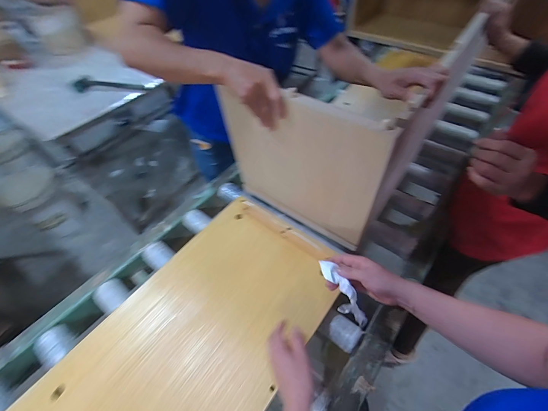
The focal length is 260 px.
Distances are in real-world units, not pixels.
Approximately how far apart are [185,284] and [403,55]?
136.7cm

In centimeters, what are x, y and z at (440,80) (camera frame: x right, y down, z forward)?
(28.5, -21.3, 44.3)

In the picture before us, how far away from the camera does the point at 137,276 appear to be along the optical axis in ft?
2.460

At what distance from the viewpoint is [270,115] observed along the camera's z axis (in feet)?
1.631

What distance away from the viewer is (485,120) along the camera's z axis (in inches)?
42.02

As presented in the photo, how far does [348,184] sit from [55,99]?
1287mm

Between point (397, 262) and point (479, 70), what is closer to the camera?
point (397, 262)

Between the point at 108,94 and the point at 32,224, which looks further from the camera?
the point at 32,224

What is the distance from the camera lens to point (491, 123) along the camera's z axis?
1.063m

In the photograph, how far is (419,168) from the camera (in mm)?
881

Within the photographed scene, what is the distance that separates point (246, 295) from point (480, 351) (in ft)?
1.528

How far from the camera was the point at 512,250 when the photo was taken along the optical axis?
26.09 inches

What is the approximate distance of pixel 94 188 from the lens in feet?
5.591

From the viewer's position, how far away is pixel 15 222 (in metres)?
1.450

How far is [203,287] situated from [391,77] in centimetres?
62.1

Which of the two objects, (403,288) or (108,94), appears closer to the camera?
(403,288)

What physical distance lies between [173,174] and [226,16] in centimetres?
150.0

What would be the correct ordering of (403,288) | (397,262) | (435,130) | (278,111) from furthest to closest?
(435,130)
(397,262)
(278,111)
(403,288)

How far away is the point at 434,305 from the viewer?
1.366ft

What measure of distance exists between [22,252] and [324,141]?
1.973m

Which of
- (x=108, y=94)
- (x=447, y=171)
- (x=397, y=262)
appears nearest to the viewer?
(x=397, y=262)

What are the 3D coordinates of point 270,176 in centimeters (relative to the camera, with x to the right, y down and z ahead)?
(-0.9, -7.3, 65.9)

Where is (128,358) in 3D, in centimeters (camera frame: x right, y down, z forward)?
(-30.4, 31.9, 54.1)
